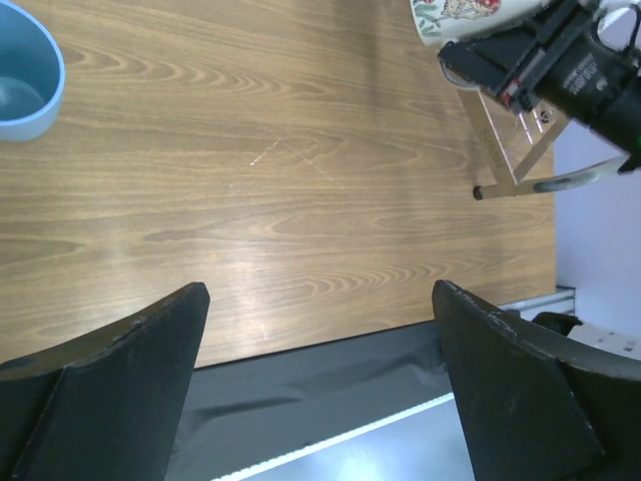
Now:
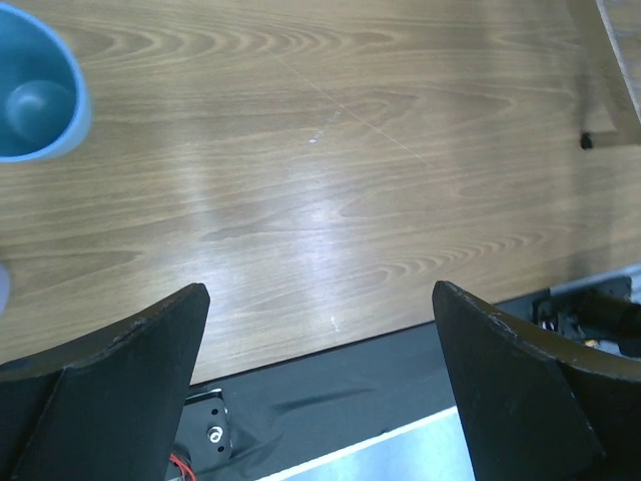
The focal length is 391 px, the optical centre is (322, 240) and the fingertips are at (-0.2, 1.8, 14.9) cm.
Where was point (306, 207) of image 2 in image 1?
[244, 220]
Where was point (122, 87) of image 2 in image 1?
[86, 96]
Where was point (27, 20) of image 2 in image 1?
[30, 20]
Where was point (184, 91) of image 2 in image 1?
[143, 107]
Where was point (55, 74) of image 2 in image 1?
[27, 73]
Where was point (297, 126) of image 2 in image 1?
[240, 150]
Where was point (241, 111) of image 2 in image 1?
[192, 131]
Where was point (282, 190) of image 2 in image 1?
[223, 203]
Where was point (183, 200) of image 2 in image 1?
[131, 201]
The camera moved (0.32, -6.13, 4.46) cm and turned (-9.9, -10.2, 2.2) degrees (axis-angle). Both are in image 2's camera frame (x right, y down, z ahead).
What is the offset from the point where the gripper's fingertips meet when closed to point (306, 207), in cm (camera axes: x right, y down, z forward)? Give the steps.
Same point in image 1: (244, 220)
Lens distortion: small
Without the rotation = (244, 220) rotated by (9.9, 10.2, -2.2) degrees = (312, 154)
Shift in y = 154 − 207 = -53 px
Pixels from centre = 154 − 240 = -86 px
Depth = (focal length × move down − pixels from centre × move ahead) / shift = (391 × (-6.13) − (-86) × 4.46) / (-53) = (-2396.83 − (-383.56)) / (-53) = -2013.27 / (-53) = 38.0 cm
Right of the camera = (x − centre x) × depth / focal length = (306 − 322) × 38.0 / 391 = -1.6 cm
Down from the camera = (y − centre y) × depth / focal length = (207 − 240) × 38.0 / 391 = -3.2 cm
Offset = (right, down, depth) − fingertips = (-1.6, -3.2, 38.0) − (-0.2, 1.8, 14.9) = (-1.4, -5.0, 23.1) cm
Between the fingers? no
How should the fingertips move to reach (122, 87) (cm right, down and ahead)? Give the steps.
Same point in image 1: (86, 96)
Lens distortion: small
Without the rotation = (86, 96) rotated by (9.9, 10.2, -2.2) degrees = (153, 39)
Shift in y = 39 − 87 = -48 px
Pixels from centre = 39 − 240 = -201 px
Depth = (focal length × move down − pixels from centre × move ahead) / shift = (391 × (-6.13) − (-201) × 4.46) / (-48) = (-2396.83 − (-896.46)) / (-48) = -1500.37 / (-48) = 31.3 cm
Right of the camera ≈ -16.2 cm
Down from the camera ≈ -12.3 cm
Offset = (right, down, depth) − fingertips = (-16.2, -12.3, 31.3) − (-0.2, 1.8, 14.9) = (-16.0, -14.1, 16.4) cm
Between the fingers? no
